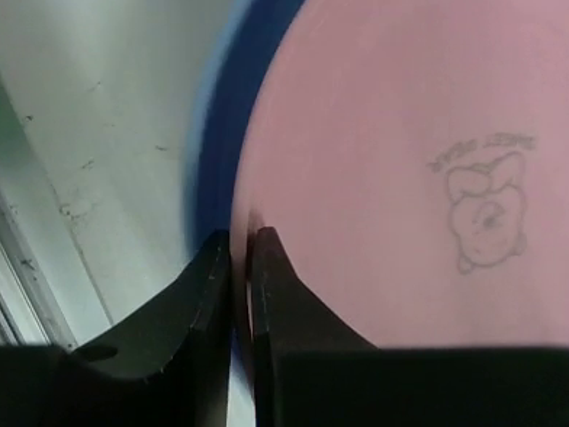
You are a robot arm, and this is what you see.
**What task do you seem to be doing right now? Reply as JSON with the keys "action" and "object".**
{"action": "gripping by the rim", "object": "pink plate"}

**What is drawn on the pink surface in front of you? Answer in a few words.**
A grey cartoon bear outline with lettering

**Am I right that the pink plate seen at (x=482, y=134) is closer to the camera than the spot at (x=196, y=266), or not?**
nope

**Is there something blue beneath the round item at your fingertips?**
Yes, there is a dark blue round item beneath it.

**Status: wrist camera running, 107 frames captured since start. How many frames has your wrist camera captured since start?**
My wrist camera has captured 107 frames since start.

